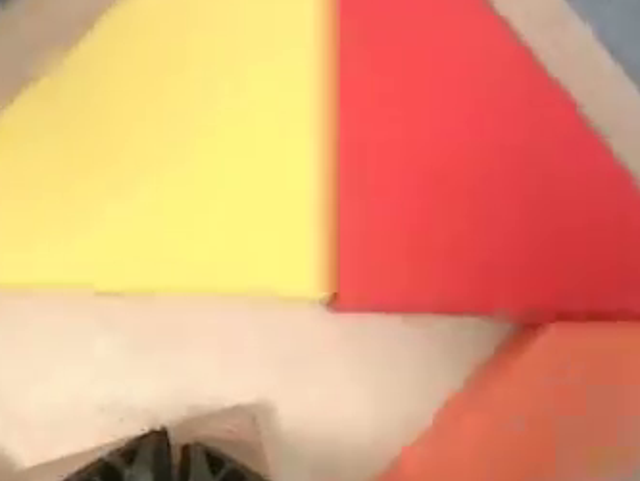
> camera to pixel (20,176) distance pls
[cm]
11.5 centimeters
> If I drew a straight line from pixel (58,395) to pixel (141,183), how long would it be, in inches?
1.3 inches
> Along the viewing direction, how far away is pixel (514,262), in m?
0.132 meters
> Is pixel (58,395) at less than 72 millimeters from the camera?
No
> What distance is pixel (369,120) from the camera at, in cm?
12.7 centimeters
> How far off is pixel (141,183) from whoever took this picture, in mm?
119 millimeters
